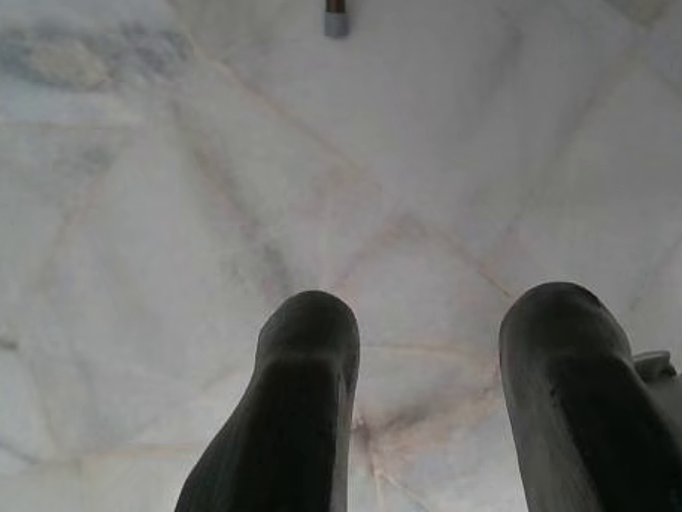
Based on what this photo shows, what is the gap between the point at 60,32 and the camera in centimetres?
72.8

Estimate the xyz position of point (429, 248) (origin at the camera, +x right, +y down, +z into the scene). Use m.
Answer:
(0.088, -0.007, 0.614)

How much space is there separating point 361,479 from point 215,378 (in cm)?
19.1

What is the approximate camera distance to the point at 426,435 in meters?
0.615

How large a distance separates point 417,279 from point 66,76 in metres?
0.453

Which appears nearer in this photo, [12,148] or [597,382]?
[597,382]

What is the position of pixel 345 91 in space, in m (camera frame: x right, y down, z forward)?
(0.006, -0.165, 0.637)

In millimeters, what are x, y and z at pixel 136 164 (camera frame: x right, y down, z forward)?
(-221, -98, 700)

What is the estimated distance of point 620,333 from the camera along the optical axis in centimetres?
8.4

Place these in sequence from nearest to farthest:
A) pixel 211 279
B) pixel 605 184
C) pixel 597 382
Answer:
pixel 597 382
pixel 605 184
pixel 211 279

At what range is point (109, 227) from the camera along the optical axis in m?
0.710

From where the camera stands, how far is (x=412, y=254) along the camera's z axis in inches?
24.35

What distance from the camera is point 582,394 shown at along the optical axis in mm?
68

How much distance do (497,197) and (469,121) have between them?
7.9 centimetres

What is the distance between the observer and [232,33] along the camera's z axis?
2.201ft

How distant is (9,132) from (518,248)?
584mm

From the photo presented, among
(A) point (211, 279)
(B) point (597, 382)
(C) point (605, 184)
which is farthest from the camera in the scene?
(A) point (211, 279)

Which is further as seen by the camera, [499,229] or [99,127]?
[99,127]

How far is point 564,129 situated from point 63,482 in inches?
26.58

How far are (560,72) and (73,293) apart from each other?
571 millimetres

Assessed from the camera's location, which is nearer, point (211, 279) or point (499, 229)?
point (499, 229)

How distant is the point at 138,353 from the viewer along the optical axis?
700 millimetres

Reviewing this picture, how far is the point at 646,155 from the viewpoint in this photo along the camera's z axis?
0.566 m
